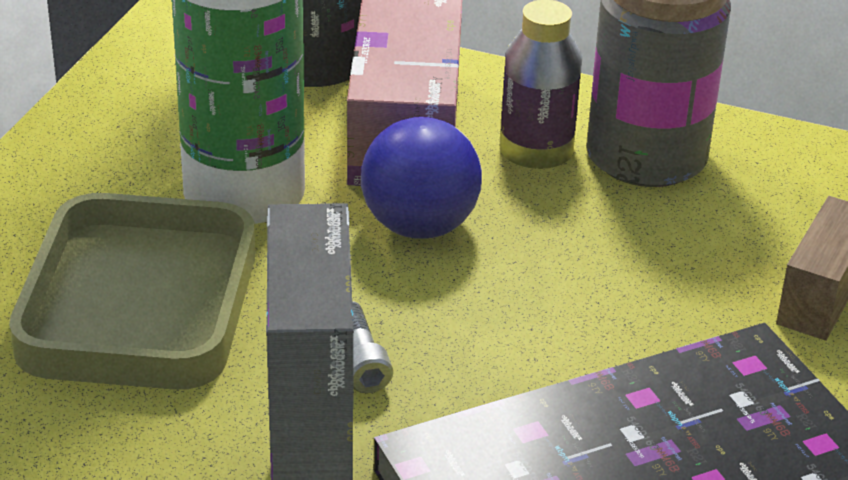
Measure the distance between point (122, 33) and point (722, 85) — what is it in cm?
59.1

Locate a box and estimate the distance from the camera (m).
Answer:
[309,342], 0.779 m

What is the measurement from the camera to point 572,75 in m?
1.127

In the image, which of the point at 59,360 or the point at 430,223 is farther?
the point at 430,223

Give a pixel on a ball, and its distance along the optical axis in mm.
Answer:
(421, 177), 1050 mm

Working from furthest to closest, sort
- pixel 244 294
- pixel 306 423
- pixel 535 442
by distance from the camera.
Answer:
pixel 244 294, pixel 535 442, pixel 306 423

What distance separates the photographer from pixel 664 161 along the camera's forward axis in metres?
1.130

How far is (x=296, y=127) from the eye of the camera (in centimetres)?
108.8

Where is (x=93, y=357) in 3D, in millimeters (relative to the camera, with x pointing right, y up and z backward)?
(-178, -63, -975)

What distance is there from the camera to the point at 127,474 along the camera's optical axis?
93.1 centimetres

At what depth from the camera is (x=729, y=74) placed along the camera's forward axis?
5.294ft

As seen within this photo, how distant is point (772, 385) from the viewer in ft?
3.164

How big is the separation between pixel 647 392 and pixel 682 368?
2.9 centimetres

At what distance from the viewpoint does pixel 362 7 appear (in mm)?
1190

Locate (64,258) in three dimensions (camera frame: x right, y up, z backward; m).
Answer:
(-0.212, -0.011, -1.068)

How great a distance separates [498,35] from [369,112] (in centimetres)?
59.0

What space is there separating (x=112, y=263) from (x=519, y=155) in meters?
0.271

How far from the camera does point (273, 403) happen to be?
79.9cm
